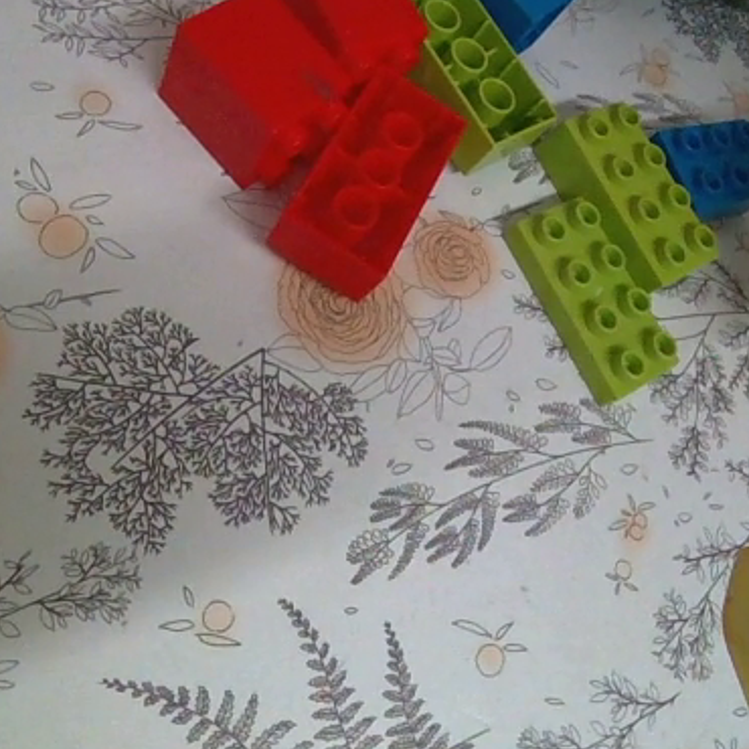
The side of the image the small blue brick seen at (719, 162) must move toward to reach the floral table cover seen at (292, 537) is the left.
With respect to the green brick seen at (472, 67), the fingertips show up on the left side of the frame.
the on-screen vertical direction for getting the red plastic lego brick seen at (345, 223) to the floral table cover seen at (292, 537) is down
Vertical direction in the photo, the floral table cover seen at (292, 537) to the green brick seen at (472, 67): up.
